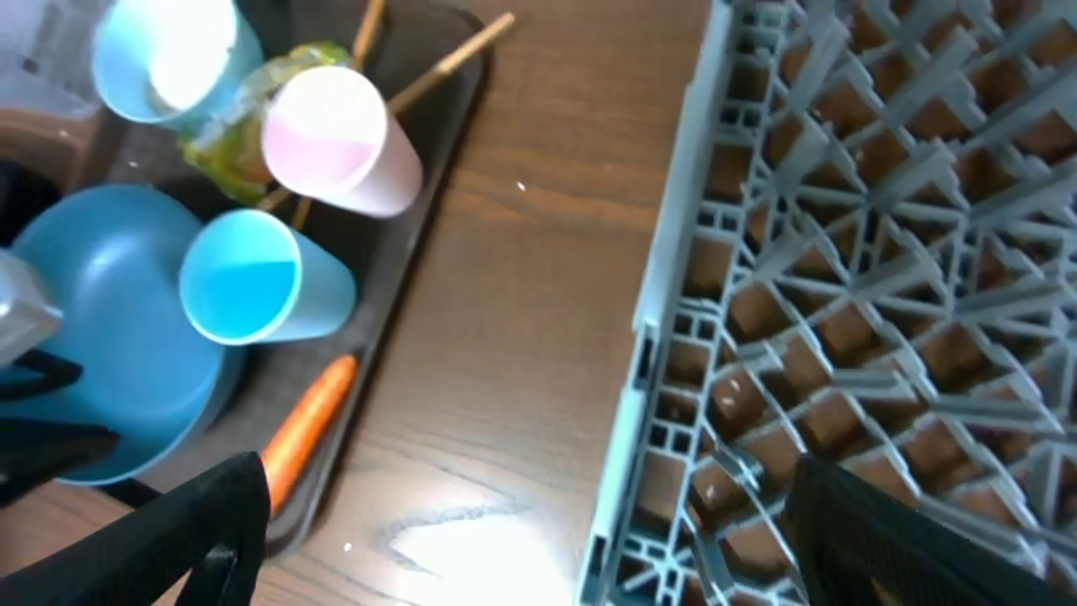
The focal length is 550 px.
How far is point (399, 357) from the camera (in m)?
0.37
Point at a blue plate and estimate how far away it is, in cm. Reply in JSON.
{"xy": [106, 243], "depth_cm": 39.9}
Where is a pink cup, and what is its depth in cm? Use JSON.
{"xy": [342, 159], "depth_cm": 34.3}
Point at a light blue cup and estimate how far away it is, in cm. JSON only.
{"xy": [266, 288], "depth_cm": 33.6}
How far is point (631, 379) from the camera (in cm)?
24.2
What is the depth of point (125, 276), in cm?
41.1
